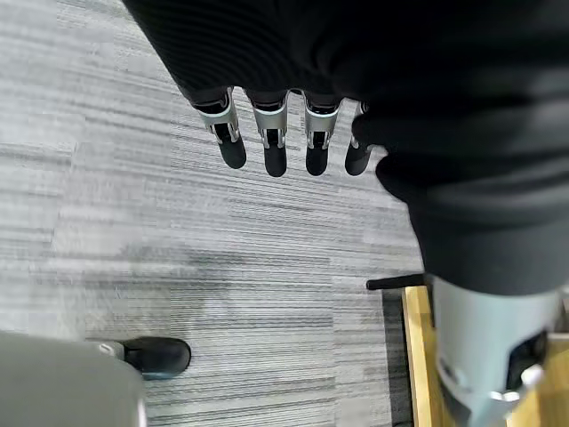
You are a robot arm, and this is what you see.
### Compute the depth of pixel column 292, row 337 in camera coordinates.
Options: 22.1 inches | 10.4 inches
22.1 inches

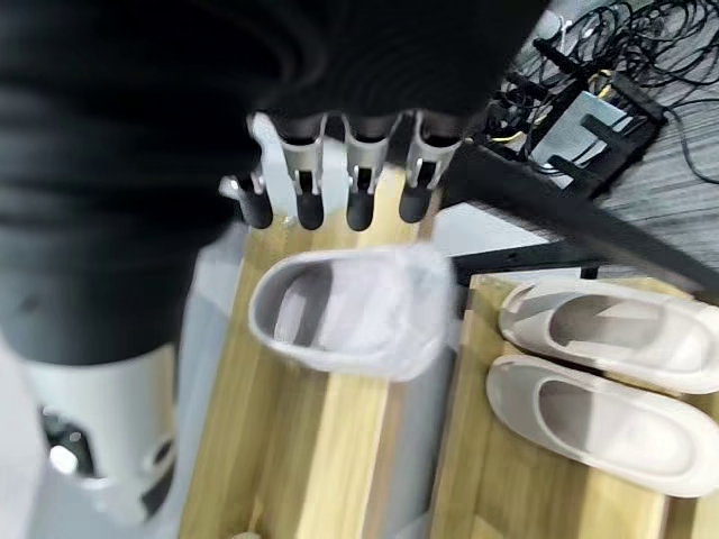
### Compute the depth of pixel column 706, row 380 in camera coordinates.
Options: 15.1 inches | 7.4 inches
15.1 inches

